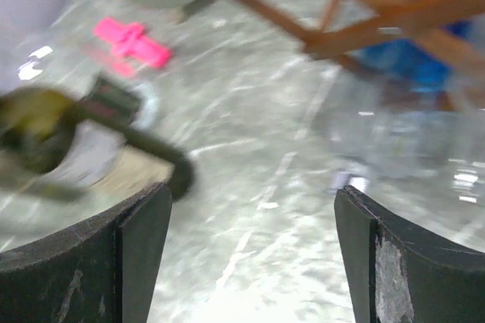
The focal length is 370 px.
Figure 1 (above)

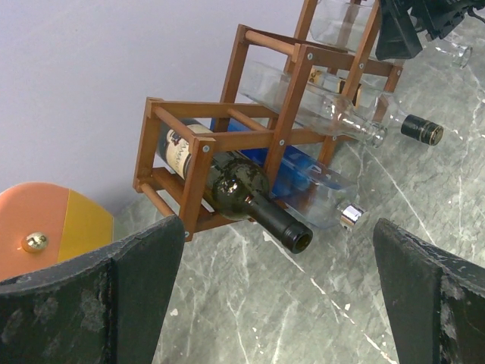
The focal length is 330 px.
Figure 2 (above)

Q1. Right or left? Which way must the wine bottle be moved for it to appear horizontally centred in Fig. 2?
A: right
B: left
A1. B

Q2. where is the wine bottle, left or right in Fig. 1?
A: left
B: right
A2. A

